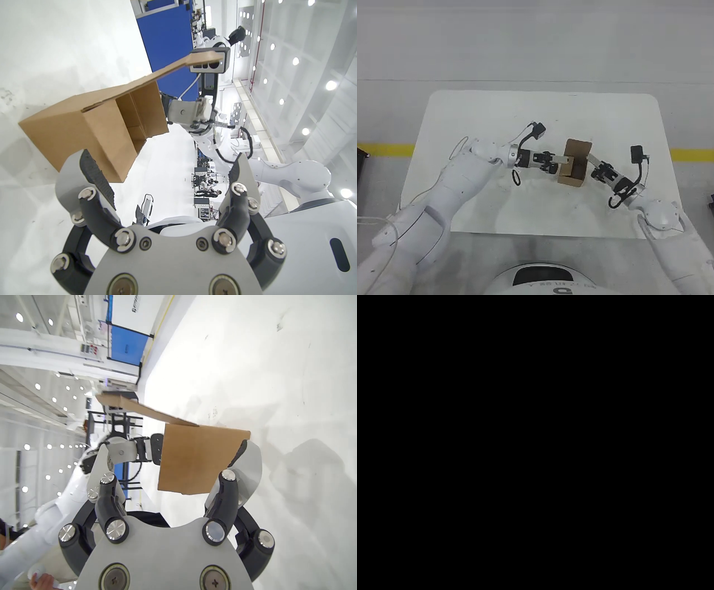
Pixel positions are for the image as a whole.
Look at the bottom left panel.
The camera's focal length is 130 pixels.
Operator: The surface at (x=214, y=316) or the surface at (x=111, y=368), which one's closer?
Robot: From the camera's viewpoint, the closer of the surface at (x=111, y=368) and the surface at (x=214, y=316) is the surface at (x=214, y=316).
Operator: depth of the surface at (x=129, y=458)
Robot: From where the picture was taken, the surface at (x=129, y=458) is about 25.3 cm away.
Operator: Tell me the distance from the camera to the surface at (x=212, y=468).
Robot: The distance between the lens and the surface at (x=212, y=468) is 15.2 cm.
